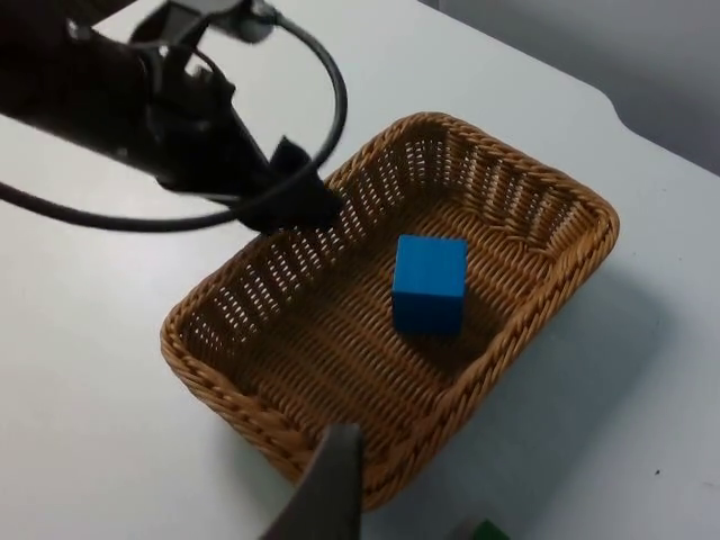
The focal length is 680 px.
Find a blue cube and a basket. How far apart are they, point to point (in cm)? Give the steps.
Blue cube: pixel (431, 264), depth ≈ 48.0 cm
Basket: pixel (286, 342), depth ≈ 51.4 cm
Offset in the image plane ≈ 12.0 cm
Depth offset = 51.4 − 48.0 = 3.4 cm
Total distance = √(offset in the image plane² + depth offset²) = √(12.0² + 3.4²) = 12.5 cm
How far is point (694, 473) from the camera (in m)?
0.452
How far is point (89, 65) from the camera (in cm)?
31.4
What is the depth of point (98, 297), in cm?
55.9
